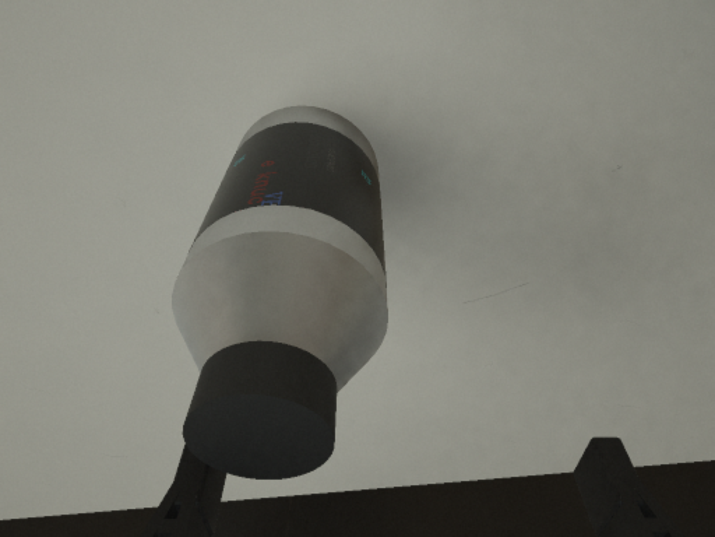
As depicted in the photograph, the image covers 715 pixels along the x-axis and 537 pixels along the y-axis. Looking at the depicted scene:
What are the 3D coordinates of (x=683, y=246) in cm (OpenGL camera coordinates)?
(13.7, 0.9, -20.3)

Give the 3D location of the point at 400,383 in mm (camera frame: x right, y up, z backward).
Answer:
(23, -62, -260)

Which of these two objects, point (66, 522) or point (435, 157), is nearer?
point (435, 157)

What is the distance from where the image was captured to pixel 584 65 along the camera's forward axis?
158 millimetres

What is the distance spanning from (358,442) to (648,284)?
7.14 inches

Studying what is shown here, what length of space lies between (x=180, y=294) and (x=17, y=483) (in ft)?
1.042

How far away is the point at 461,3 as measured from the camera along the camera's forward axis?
147 mm

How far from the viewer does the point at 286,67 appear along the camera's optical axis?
6.25 inches

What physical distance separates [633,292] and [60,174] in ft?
0.803

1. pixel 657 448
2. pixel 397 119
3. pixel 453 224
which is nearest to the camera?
pixel 397 119

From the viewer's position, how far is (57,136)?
17.4 cm

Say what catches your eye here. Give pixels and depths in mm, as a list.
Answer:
- bottle (282, 294): 101 mm

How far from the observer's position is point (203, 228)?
0.398 ft

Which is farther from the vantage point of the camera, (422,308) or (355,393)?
(355,393)

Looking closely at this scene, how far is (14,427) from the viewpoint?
286mm

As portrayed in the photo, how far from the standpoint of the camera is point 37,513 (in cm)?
35.4

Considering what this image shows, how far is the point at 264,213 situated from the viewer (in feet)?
0.367

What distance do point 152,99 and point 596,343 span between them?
224 mm
